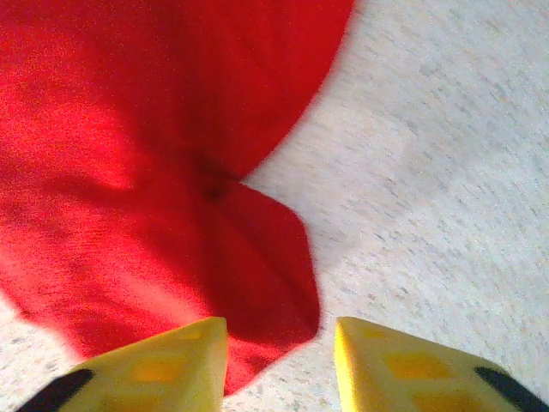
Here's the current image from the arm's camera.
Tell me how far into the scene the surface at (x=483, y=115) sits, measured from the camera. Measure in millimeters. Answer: Approx. 199 mm
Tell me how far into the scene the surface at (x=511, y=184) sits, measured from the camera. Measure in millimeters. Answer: Approx. 206 mm
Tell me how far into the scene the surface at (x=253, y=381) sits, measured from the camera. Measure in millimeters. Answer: Approx. 202 mm
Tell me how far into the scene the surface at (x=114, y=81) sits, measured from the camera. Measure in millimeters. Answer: Approx. 161 mm
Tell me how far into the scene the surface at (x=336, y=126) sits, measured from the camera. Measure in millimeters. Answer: Approx. 192 mm
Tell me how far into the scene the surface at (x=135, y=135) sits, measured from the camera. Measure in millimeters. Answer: Approx. 164 mm
